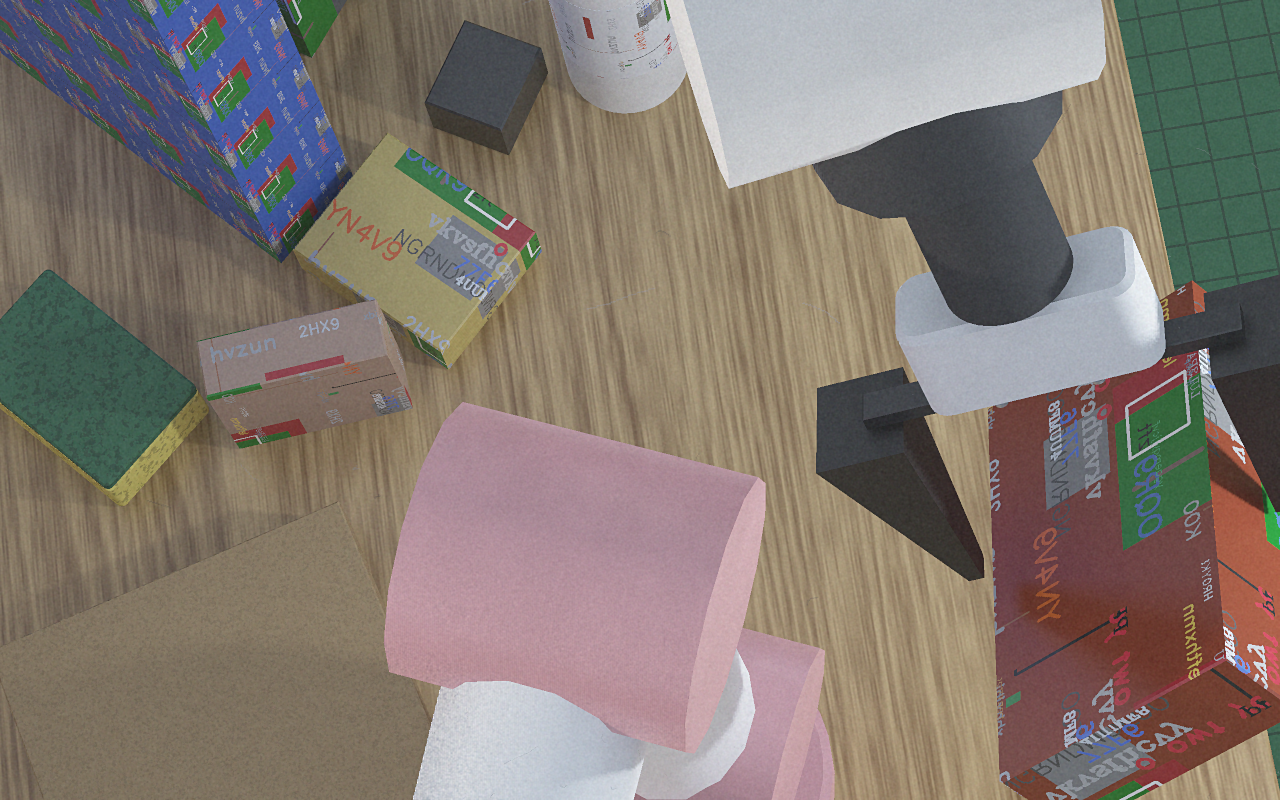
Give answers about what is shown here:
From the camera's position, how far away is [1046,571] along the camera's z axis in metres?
1.226

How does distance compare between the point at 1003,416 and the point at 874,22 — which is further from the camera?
the point at 1003,416

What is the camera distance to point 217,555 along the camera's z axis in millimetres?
1554

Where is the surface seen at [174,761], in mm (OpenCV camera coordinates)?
(-208, 162, 1525)

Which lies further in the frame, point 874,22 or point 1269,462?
point 1269,462

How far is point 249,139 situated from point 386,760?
28.3 cm

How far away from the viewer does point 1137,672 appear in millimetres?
1159

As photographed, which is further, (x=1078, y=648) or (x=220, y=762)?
(x=220, y=762)

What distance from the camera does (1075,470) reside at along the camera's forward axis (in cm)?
124.4

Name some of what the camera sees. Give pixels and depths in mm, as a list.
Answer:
- sponge (92, 388): 1582 mm

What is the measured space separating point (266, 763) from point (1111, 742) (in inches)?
19.13

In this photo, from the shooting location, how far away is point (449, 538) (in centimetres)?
107.7

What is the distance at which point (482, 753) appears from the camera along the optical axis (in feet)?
3.596

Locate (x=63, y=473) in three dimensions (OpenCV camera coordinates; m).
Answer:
(-0.271, 0.035, 1.607)

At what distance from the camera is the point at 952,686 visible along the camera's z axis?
1535mm

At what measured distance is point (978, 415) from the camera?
5.167ft

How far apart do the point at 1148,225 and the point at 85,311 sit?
0.499m

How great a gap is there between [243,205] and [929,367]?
0.522 metres
